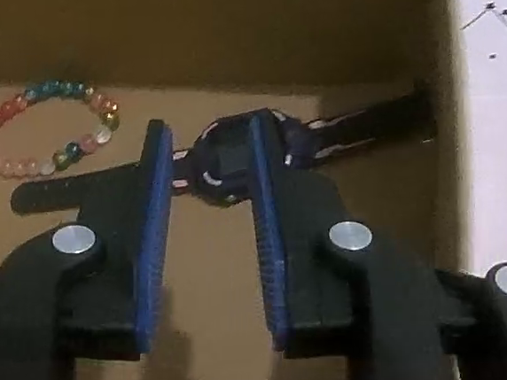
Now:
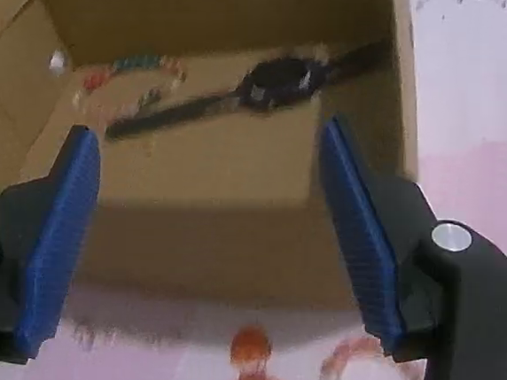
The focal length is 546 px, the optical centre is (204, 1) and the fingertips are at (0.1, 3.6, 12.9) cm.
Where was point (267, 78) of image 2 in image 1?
[229, 147]
